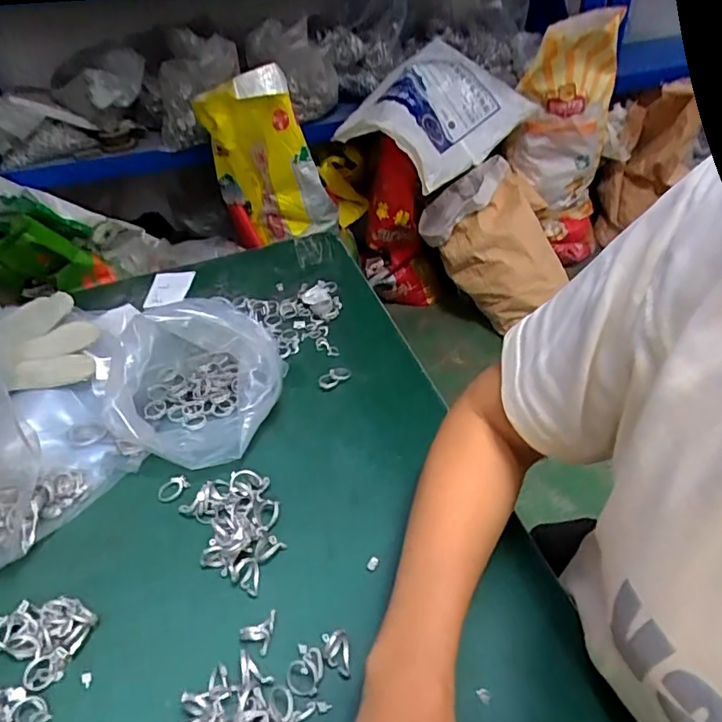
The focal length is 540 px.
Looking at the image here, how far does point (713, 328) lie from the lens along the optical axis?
222mm

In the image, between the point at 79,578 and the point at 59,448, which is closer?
the point at 79,578

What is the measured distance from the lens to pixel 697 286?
0.756 ft

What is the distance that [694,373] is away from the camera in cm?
22.6

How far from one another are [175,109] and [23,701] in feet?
5.301

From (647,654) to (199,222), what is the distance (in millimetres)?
2118

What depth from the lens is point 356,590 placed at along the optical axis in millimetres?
398

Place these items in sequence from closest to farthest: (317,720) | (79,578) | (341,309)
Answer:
(317,720)
(79,578)
(341,309)

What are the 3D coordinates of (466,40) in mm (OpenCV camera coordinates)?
(326, -991, 1664)

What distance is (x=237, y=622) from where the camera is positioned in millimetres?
385

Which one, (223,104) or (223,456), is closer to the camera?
(223,456)

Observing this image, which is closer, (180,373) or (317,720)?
(317,720)

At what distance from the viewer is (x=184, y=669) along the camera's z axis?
1.208 ft

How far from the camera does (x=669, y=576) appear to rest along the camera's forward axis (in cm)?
22.3

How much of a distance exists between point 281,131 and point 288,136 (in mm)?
31

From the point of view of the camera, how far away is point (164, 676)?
366 mm

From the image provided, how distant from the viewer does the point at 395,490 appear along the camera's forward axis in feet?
1.495

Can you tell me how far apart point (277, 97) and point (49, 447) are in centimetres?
119.9

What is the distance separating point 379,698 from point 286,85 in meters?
1.490

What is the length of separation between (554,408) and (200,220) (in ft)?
6.531

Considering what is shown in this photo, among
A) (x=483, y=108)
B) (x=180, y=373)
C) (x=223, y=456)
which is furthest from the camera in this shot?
(x=483, y=108)

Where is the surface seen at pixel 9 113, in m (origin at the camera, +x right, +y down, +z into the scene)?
(-1.090, -0.765, 1.668)

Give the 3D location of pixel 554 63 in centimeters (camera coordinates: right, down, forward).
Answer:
(55.4, -85.5, 154.5)
